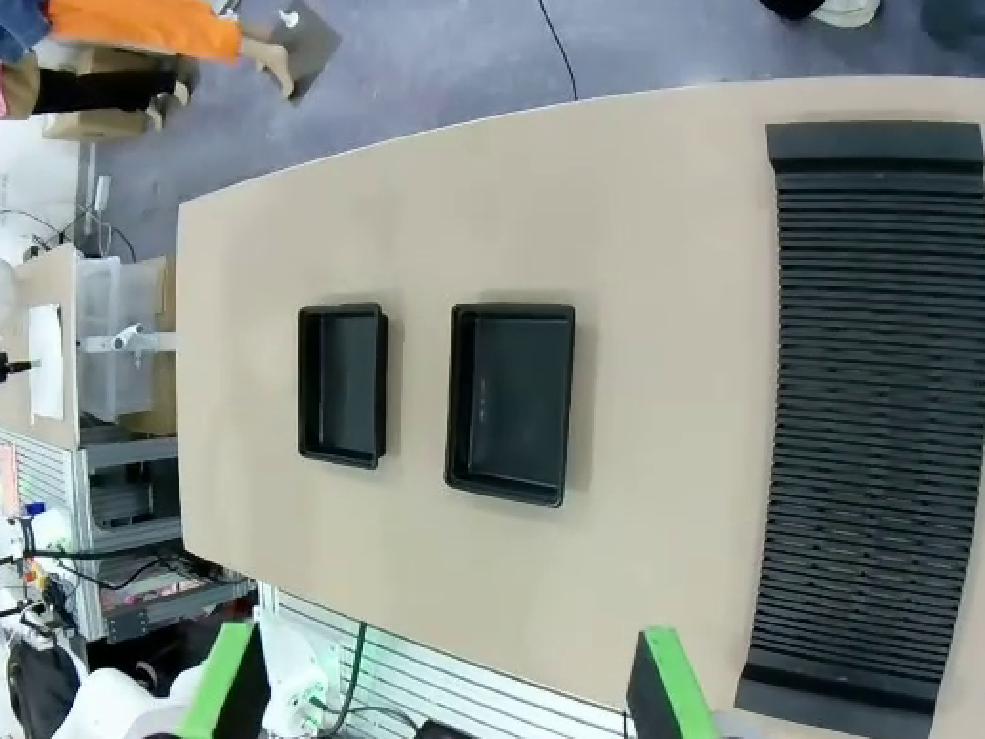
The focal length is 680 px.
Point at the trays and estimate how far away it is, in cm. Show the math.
Position in the image: (510, 401)
Endpoints: (449, 401), (569, 406)
Span in pixels = √((569 − 449)² + (406 − 401)²) = 120 px
Physical span ≈ 12.6 cm
Depth = focal length × physical span ÷ span in pixels = 680 × 12.6 ÷ 120 = 71.4 cm
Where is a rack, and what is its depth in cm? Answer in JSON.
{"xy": [869, 405], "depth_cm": 45.5}
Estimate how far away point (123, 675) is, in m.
0.982
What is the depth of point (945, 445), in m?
0.416
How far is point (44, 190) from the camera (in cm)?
303.7
